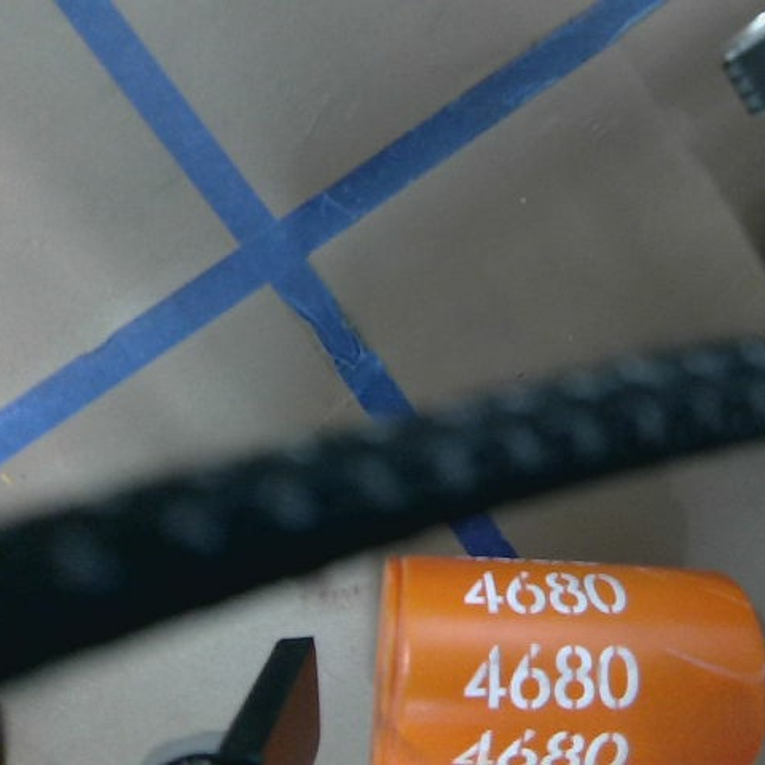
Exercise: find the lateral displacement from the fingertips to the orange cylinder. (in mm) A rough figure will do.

It's 5 millimeters left.

